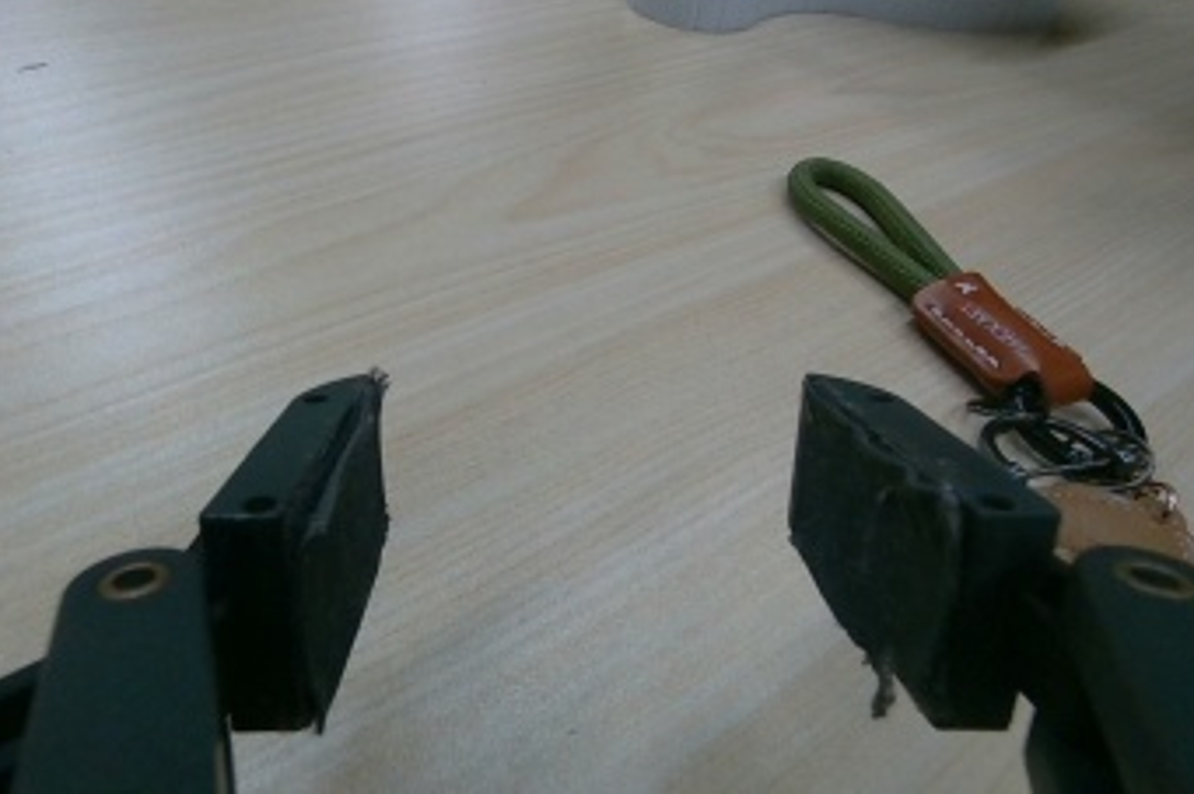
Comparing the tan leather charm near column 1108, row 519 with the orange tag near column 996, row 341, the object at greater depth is the orange tag.
